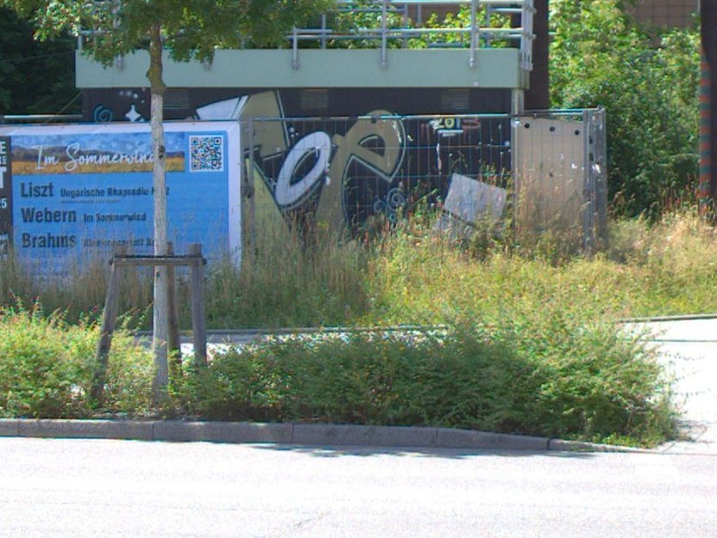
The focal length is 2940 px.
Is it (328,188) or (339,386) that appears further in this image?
(328,188)

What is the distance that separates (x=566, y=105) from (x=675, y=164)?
364cm

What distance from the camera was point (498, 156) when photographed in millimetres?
31121

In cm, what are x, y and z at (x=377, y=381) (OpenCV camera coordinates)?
(13, 76, 1999)

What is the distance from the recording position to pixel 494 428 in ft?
65.9

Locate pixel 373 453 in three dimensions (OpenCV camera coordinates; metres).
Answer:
(0.10, 1.21, 19.37)

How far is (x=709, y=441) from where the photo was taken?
19.9 meters

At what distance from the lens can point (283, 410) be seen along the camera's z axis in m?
20.5

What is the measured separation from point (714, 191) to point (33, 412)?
21598mm

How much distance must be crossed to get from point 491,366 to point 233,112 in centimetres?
1182

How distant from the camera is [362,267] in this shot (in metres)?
28.9

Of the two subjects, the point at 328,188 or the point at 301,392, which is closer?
the point at 301,392

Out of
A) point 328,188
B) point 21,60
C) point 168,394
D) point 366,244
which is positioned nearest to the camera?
point 168,394

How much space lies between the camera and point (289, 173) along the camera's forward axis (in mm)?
31164

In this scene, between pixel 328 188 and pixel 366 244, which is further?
pixel 328 188

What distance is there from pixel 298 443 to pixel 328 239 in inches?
397

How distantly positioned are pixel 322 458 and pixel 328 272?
1011 cm

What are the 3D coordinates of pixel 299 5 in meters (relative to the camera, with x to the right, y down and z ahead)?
(-0.42, -1.86, 20.94)

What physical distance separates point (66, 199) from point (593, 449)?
12.5m

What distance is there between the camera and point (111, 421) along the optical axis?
2040 centimetres

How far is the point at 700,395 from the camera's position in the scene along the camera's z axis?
2244 centimetres

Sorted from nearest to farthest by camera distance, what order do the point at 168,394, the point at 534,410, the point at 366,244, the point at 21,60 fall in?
1. the point at 534,410
2. the point at 168,394
3. the point at 366,244
4. the point at 21,60

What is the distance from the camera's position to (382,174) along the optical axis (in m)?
31.2
